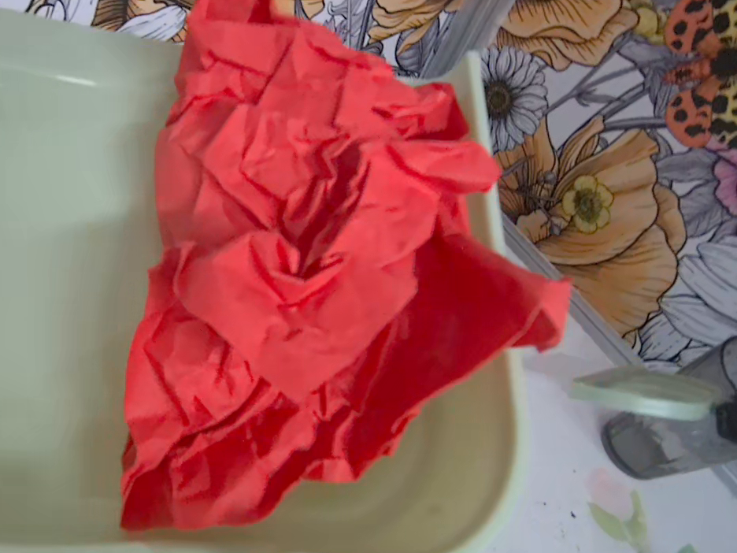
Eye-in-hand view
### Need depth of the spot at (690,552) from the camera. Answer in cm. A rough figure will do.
57 centimetres

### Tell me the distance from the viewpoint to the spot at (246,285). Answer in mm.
105 millimetres

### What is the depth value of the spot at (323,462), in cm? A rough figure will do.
11 centimetres

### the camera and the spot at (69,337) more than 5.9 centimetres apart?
Yep

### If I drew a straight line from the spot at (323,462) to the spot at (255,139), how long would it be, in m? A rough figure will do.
0.07 metres

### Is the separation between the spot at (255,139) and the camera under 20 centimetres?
Yep

